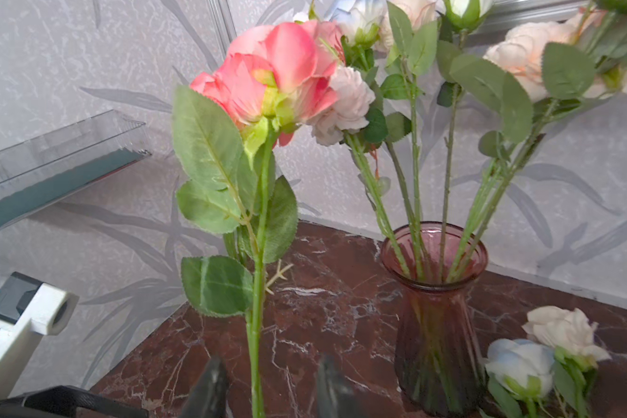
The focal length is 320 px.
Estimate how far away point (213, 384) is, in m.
0.079
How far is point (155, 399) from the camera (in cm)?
52.3
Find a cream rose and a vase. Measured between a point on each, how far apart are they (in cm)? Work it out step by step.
Cream rose: at (558, 328), depth ~ 38.6 cm
Vase: at (439, 368), depth ~ 36.7 cm
Difference across the image ~ 16.0 cm
Depth difference = 38.6 - 36.7 = 1.9 cm
Straight-line distance = sqrt(difference across the image**2 + depth difference**2) = sqrt(16.0**2 + 1.9**2) = 16.1 cm
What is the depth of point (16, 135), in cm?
51.2
